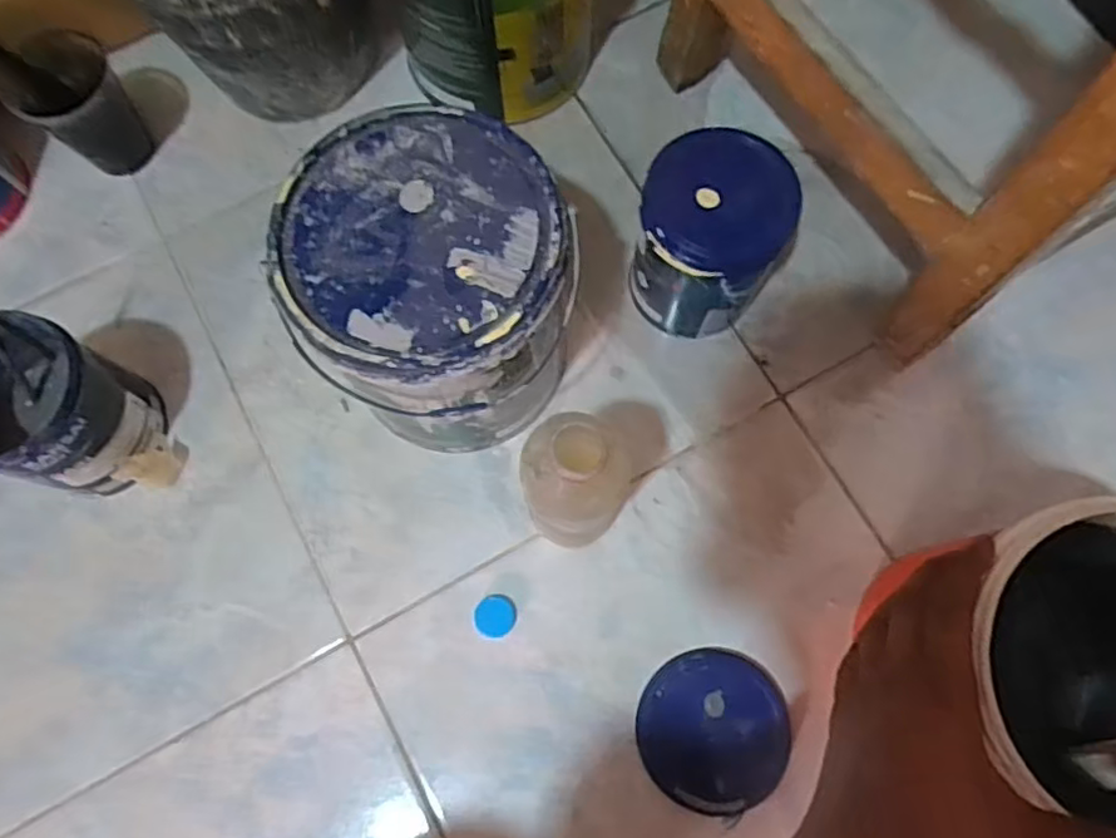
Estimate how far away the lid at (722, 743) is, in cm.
55.3
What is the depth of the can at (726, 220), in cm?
59.3
